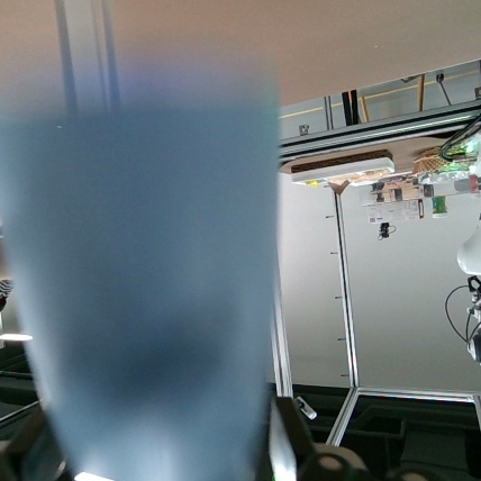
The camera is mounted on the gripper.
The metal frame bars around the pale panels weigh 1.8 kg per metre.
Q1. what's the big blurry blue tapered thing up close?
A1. It looks like a blue cup.

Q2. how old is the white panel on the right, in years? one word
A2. Unknown

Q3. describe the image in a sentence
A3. A blurry blue cup-like object fills the left side close to the camera, with an upside-down view of a metal-framed workspace, pale panels and some cluttered items behind it.

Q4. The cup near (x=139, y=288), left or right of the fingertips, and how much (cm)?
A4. left: 0.4 cm

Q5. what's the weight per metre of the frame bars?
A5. 1.8 kg per metre

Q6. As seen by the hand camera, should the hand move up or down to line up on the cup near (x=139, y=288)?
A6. up

